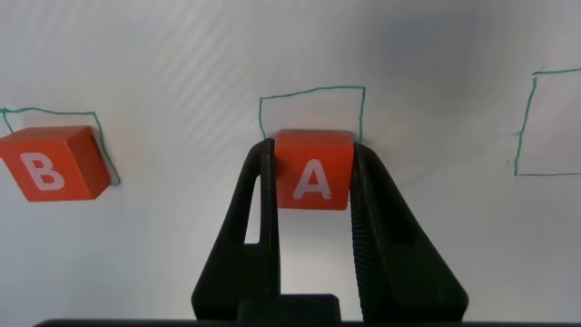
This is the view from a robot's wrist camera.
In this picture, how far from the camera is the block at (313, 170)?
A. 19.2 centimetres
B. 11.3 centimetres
B
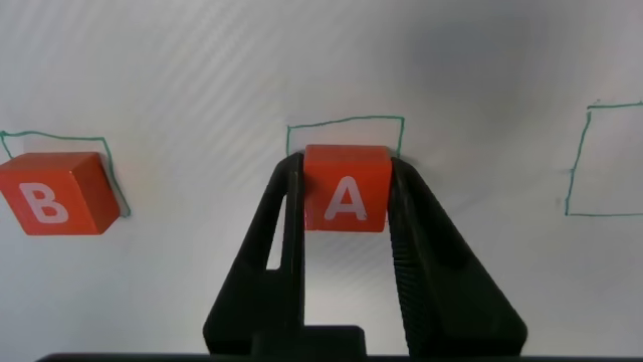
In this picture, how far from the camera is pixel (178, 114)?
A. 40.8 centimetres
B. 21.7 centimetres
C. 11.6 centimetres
C
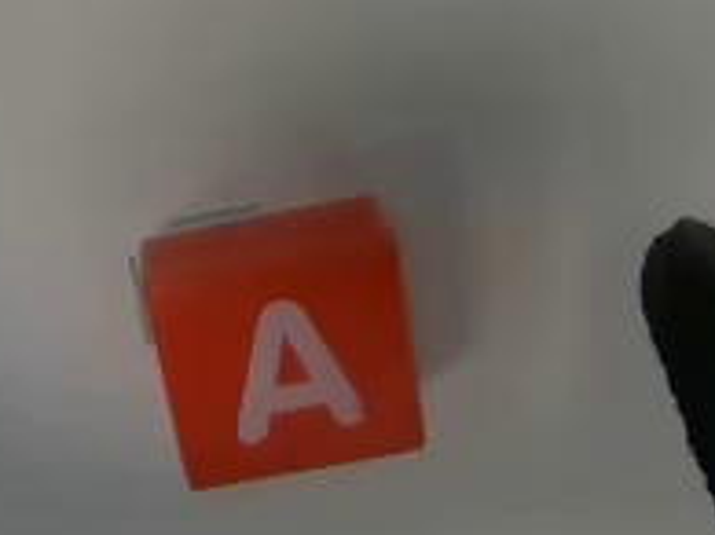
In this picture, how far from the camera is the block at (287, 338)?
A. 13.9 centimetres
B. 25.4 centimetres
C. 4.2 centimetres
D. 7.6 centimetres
A
